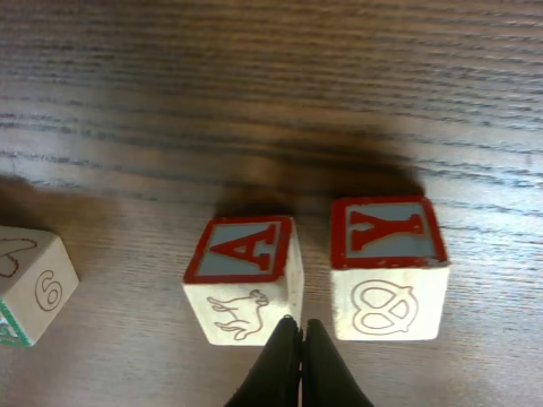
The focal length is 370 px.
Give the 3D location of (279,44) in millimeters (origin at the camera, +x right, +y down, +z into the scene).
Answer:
(2, -39, 90)

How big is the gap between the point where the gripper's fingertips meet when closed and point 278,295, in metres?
0.012

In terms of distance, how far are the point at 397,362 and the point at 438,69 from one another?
0.132m

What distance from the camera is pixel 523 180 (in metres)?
0.101

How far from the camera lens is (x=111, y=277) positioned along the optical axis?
0.156m

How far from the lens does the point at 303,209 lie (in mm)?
119

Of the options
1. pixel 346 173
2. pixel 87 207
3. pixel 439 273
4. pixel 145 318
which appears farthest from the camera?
pixel 145 318

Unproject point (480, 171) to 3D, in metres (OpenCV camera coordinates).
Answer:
(0.060, -0.009, 0.101)

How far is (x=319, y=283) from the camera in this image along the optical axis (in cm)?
13.9

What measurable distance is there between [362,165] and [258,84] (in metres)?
0.037

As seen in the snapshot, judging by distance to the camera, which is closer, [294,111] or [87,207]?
[294,111]

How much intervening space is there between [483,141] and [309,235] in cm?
6.1

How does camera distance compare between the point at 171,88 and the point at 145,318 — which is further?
the point at 145,318

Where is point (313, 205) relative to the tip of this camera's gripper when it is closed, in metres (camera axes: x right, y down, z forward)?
(0.007, -0.034, 0.023)

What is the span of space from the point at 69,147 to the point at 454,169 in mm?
117

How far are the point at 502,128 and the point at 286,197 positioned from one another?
0.211ft

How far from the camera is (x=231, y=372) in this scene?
0.190 m

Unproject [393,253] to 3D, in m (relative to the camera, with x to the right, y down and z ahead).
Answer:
(0.031, 0.013, 0.091)

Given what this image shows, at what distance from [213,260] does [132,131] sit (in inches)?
1.78

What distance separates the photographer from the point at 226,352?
17.9 centimetres

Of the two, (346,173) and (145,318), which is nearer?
(346,173)

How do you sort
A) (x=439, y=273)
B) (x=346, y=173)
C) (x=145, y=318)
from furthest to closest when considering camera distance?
(x=145, y=318) > (x=346, y=173) > (x=439, y=273)

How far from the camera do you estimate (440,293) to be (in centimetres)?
9.0

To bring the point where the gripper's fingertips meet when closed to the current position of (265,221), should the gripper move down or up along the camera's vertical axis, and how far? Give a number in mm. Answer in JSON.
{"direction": "up", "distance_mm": 29}

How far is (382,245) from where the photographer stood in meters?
0.094

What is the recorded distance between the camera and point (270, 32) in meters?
0.089

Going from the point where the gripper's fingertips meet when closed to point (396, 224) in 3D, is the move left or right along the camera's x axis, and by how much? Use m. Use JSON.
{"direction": "right", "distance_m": 0.028}
